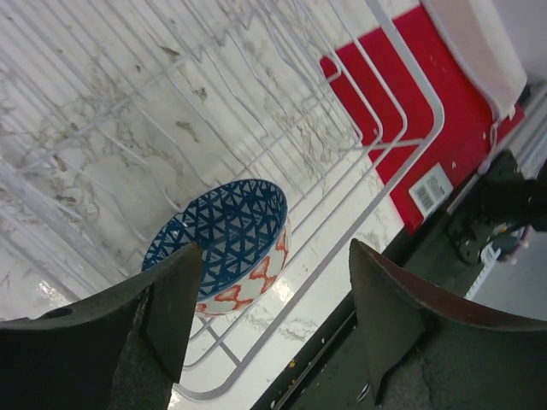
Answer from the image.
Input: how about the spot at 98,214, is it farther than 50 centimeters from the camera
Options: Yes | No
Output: No
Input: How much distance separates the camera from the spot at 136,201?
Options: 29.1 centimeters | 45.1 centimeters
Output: 29.1 centimeters
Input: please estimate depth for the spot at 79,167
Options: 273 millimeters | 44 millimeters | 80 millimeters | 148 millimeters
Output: 273 millimeters
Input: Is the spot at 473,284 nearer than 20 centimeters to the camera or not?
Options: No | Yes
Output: No
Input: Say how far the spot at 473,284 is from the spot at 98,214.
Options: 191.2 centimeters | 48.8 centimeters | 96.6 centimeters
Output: 48.8 centimeters
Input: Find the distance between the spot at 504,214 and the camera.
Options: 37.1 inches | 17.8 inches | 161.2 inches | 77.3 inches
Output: 17.8 inches
